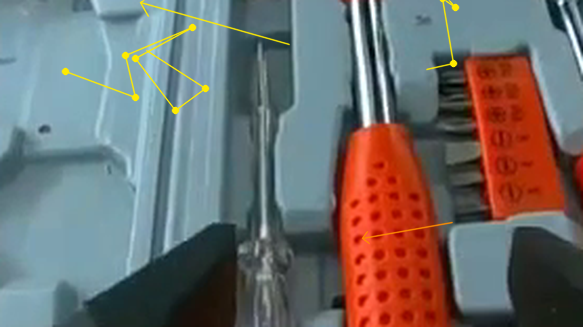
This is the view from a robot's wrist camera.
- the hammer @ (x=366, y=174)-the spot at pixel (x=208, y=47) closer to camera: the hammer @ (x=366, y=174)
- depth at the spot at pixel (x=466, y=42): 184 mm
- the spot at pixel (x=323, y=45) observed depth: 193 mm
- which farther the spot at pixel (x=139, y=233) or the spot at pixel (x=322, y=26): the spot at pixel (x=322, y=26)
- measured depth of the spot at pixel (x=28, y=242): 184 mm
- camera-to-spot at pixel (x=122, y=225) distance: 183 mm
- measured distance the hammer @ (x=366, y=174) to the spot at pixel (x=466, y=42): 51 mm
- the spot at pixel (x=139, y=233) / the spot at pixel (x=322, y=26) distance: 79 mm
